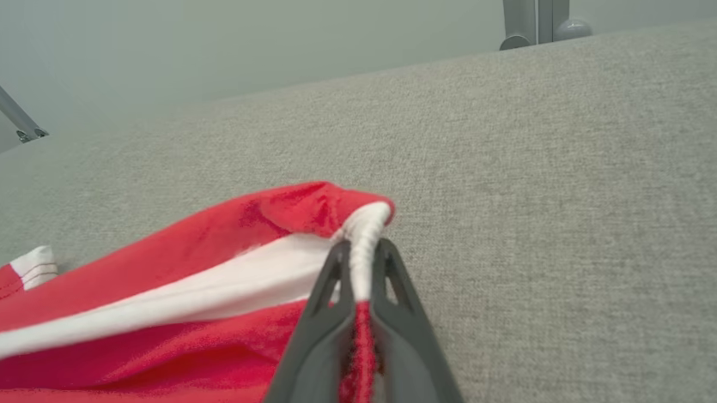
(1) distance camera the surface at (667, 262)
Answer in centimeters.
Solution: 12.7 cm.
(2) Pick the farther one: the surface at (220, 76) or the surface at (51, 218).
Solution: The surface at (220, 76).
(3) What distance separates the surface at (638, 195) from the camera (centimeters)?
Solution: 14.8 cm.
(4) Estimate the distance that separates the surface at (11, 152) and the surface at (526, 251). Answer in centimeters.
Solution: 53.6 cm.
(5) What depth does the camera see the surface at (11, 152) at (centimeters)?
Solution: 44.7 cm.
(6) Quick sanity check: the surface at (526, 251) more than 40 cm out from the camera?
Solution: No.
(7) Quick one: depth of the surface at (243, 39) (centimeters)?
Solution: 62.6 cm.
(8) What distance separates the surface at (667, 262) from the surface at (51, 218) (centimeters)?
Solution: 33.2 cm.
